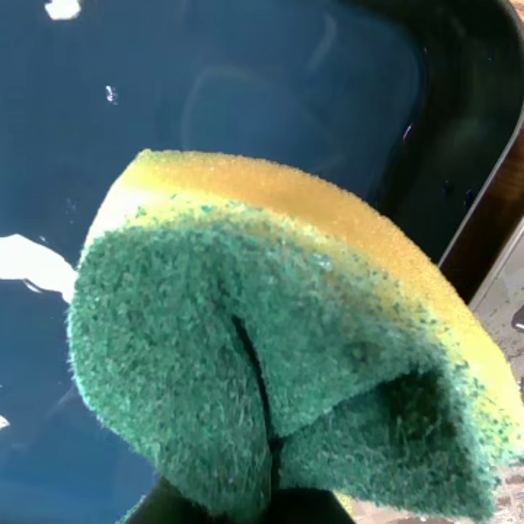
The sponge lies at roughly 63 mm from the camera.
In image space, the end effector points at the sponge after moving up.
